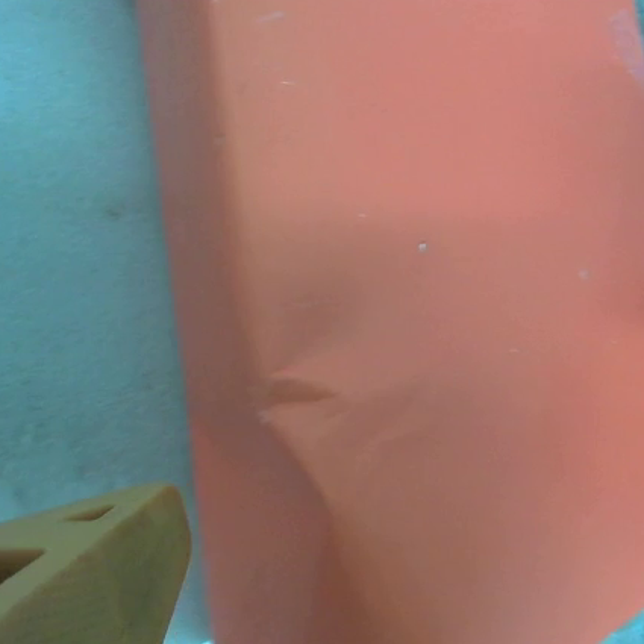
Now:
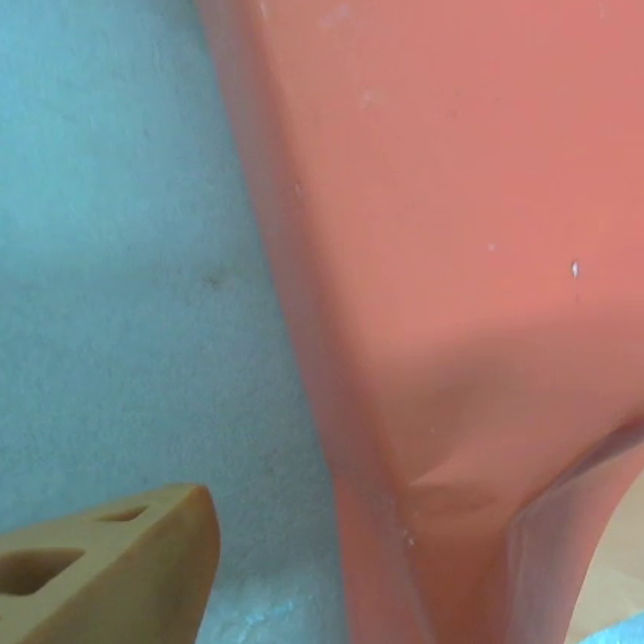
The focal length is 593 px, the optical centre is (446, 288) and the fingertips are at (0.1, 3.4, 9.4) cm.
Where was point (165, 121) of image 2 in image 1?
[81, 66]
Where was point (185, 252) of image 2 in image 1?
[87, 183]
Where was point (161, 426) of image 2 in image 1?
[48, 335]
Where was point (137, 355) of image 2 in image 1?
[31, 268]
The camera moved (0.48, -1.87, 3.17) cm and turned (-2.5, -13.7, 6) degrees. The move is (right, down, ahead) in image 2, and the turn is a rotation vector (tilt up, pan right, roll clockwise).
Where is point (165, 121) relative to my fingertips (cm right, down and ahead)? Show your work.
In image 1: (81, 66)
Lens distortion: small
With the camera's turn undone = (81, 66) rotated by (2.5, 13.7, -6) degrees = (231, 91)
Parallax in x = 231 - 165 = 66 px
Pixels from centre = 231 - 446 = -215 px
Depth = (focal length · move right - pixels from centre · move ahead) / parallax = (593 · 0.48 - (-215) · 3.17) / 66 = (284.64 - (-681.55)) / 66 = 966.19 / 66 = 14.6 cm
Right of the camera = (x - centre x) · depth / focal length = (165 - 446) · 14.6 / 593 = -6.9 cm
Down from the camera = (y - centre y) · depth / focal length = (121 - 288) · 14.6 / 593 = -4.1 cm
Offset = (right, down, depth) - fingertips = (-6.9, -4.1, 14.6) - (0.1, 3.4, 9.4) = (-7.0, -7.5, 5.2) cm
Is that point where the fingertips would close? no
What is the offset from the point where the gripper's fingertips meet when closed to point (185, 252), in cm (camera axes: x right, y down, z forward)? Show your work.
In image 1: (87, 183)
Lens distortion: small
With the camera's turn undone = (87, 183) rotated by (2.5, 13.7, -6) degrees = (248, 196)
Parallax in x = 248 - 185 = 63 px
Pixels from centre = 248 - 446 = -198 px
Depth = (focal length · move right - pixels from centre · move ahead) / parallax = (593 · 0.48 - (-198) · 3.17) / 63 = (284.64 - (-627.66)) / 63 = 912.3 / 63 = 14.5 cm
Right of the camera = (x - centre x) · depth / focal length = (185 - 446) · 14.5 / 593 = -6.4 cm
Down from the camera = (y - centre y) · depth / focal length = (252 - 288) · 14.5 / 593 = -0.9 cm
Offset = (right, down, depth) - fingertips = (-6.4, -0.9, 14.5) - (0.1, 3.4, 9.4) = (-6.5, -4.3, 5.1) cm
Is that point where the fingertips would close? no
